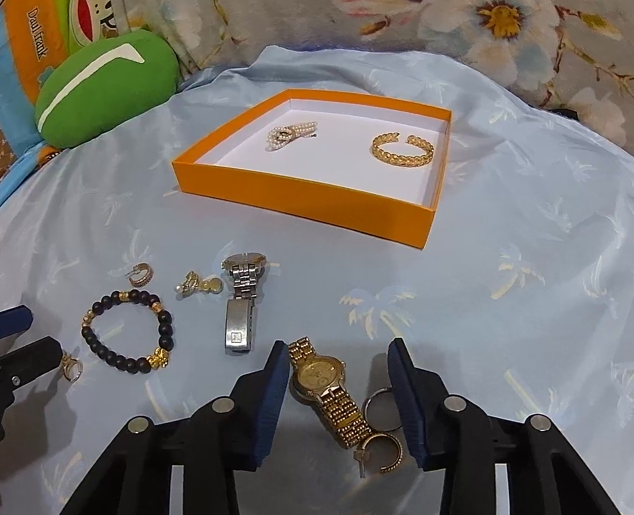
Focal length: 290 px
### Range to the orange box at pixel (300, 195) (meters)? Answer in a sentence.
The depth of the orange box at pixel (300, 195) is 0.187 meters.

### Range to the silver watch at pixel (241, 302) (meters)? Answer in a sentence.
The depth of the silver watch at pixel (241, 302) is 0.140 meters.

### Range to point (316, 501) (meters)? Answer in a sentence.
The depth of point (316, 501) is 0.086 meters.

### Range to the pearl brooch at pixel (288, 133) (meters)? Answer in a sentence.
The depth of the pearl brooch at pixel (288, 133) is 0.285 meters.

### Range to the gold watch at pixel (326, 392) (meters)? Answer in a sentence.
The depth of the gold watch at pixel (326, 392) is 0.111 meters.

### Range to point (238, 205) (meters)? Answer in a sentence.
The depth of point (238, 205) is 0.216 meters.

